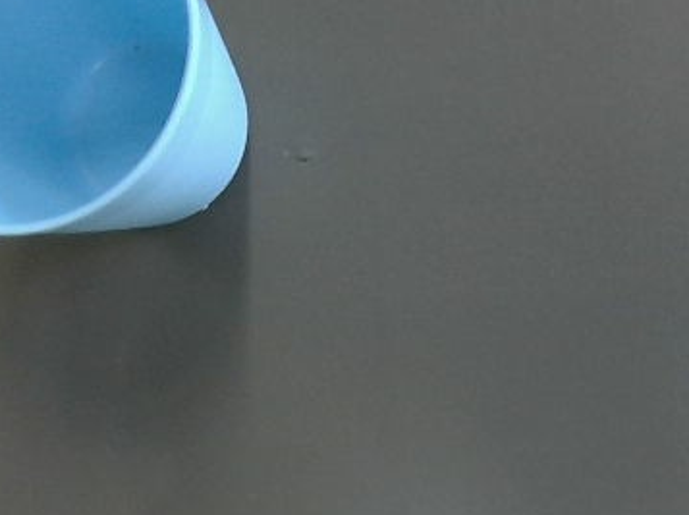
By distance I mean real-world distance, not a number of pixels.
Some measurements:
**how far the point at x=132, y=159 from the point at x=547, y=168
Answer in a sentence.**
My estimate is 11.7 cm.

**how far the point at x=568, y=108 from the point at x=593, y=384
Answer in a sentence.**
My estimate is 7.5 cm.

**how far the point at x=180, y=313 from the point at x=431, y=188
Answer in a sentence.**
My estimate is 7.9 cm.

